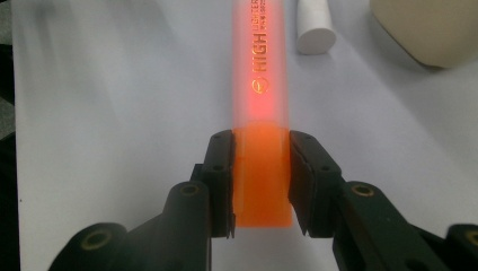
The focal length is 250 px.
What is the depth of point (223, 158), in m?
0.076
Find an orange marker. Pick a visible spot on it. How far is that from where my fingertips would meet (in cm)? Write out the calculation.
Where the fingertips would meet: at (258, 149), depth: about 11.2 cm
Orange marker: at (263, 210), depth: about 8.2 cm
Ahead = object depth - fingertip depth = 8.2 - 11.2 = -3.0 cm
Right of the fingertips: about -0.1 cm
Down from the fingertips: about 1.9 cm
Distance = sqrt(ahead^2 + right^2 + down^2) = sqrt((-3.0)^2 + (-0.1)^2 + 1.9^2) = 3.6 cm
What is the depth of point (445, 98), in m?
0.159
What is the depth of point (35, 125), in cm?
20.3
